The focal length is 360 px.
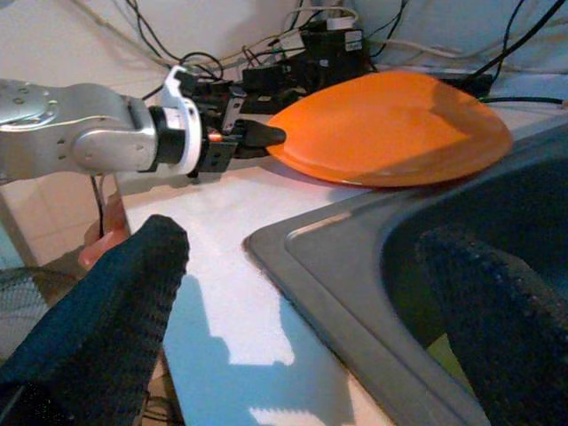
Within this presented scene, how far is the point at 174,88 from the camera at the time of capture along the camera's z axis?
1.086ft

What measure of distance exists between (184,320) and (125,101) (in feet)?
0.63

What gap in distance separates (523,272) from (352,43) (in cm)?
72.1

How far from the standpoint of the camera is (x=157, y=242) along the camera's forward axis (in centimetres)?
8.4

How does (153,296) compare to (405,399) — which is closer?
(153,296)

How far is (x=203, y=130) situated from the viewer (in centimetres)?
31.2

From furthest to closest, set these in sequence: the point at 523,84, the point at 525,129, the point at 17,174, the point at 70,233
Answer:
the point at 70,233 > the point at 523,84 > the point at 525,129 > the point at 17,174

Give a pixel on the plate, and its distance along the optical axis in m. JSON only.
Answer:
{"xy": [391, 129], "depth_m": 0.387}

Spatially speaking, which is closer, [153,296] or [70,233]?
[153,296]

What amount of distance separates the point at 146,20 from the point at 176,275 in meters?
0.78

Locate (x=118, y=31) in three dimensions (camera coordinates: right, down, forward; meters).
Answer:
(-0.327, -0.349, 0.699)

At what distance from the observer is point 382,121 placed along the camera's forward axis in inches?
15.77

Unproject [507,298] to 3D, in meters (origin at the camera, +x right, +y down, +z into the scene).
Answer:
(0.043, 0.018, 0.067)

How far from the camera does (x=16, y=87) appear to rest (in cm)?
24.4

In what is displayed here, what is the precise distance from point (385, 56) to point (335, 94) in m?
0.34

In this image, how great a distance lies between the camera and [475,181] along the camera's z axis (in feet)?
1.02

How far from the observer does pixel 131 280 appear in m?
0.07

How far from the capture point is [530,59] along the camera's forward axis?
48.0 cm
